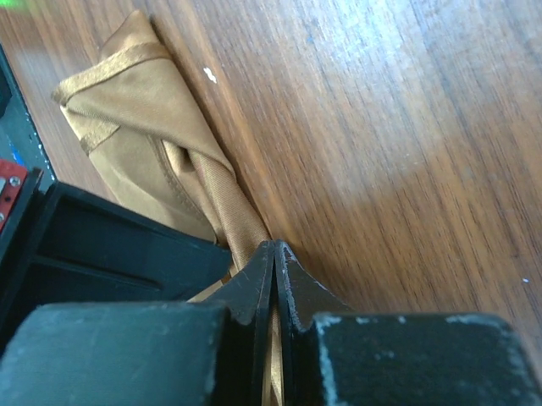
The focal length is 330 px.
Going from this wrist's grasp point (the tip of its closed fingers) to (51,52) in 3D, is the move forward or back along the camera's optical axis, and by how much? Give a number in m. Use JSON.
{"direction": "forward", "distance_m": 0.086}

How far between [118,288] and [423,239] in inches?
4.25

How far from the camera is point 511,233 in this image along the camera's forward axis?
95 mm

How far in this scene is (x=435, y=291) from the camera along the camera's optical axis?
0.374 feet

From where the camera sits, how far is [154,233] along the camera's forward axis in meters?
0.13

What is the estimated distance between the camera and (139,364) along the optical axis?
3.0 centimetres

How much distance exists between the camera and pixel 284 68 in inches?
4.93

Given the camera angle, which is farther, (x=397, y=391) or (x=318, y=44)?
(x=318, y=44)

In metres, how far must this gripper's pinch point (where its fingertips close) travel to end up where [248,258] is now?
0.01

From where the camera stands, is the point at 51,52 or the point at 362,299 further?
the point at 51,52

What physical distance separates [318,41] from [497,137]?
0.212 ft

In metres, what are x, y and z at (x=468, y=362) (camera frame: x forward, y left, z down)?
(0.030, -0.018, 0.014)

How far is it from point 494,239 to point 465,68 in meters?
0.05

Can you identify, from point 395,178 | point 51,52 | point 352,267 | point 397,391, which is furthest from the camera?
point 51,52

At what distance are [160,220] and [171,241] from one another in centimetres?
4.0

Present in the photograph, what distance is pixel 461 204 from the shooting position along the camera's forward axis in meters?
0.10

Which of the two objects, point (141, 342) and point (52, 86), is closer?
point (141, 342)

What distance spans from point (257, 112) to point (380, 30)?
0.186 ft

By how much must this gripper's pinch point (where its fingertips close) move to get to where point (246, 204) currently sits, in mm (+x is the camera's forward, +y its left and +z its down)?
(1, 13, -20)

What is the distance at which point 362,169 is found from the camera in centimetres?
11.8

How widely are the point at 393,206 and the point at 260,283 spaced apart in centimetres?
5.4

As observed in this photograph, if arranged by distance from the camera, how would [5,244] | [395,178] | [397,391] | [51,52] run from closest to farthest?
1. [397,391]
2. [5,244]
3. [395,178]
4. [51,52]

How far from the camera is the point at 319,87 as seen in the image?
11.9 centimetres

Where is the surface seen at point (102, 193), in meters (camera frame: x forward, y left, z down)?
(0.249, 0.132, -0.011)

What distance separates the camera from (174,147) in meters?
0.15

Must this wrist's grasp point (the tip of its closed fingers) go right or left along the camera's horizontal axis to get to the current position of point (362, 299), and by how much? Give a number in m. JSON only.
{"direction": "right", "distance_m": 0.036}

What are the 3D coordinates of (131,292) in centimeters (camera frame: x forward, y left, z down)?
(12.3, 5.4, 3.1)
